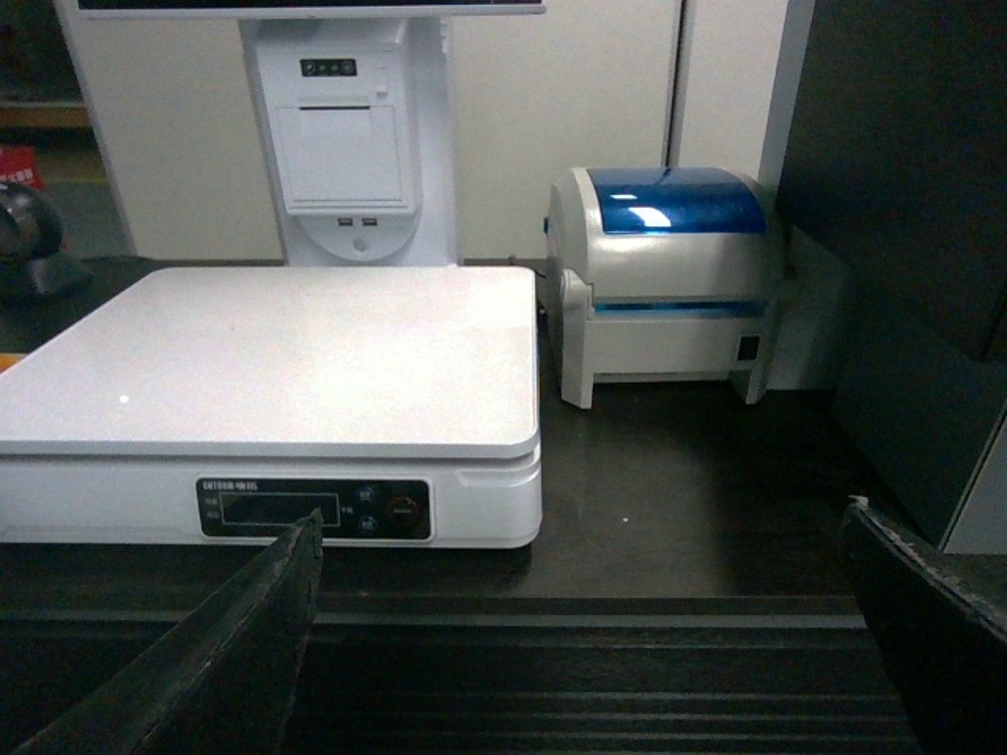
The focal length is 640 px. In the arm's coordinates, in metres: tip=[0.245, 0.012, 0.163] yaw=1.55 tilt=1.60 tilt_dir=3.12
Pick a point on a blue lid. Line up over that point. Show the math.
Blue lid: at (669, 276)
Where the gripper would land: below the picture
Offset right in the picture ≈ 0.103 m
Offset up in the picture ≈ 0.387 m
Picture right, in the arm's axes = (cos(yaw), sin(yaw)) = (cos(1.55), sin(1.55)) = (0.021, 1.000)
Picture up, in the arm's axes = (-sin(yaw), cos(yaw)) = (-1.000, 0.021)
Move = offset right × picture right + offset up × picture up = 0.103 × (0.021, 1.000) + 0.387 × (-1.000, 0.021) = (-0.385, 0.111) m
Target = tip + move = (0.245, 0.012) + (-0.385, 0.111) = (-0.140, 0.123) m
Distance to move = √((-0.385)² + 0.111²) = 0.401 m
Already lined up (within 0.02 m)? 0.401 ≥ 0.02, so no
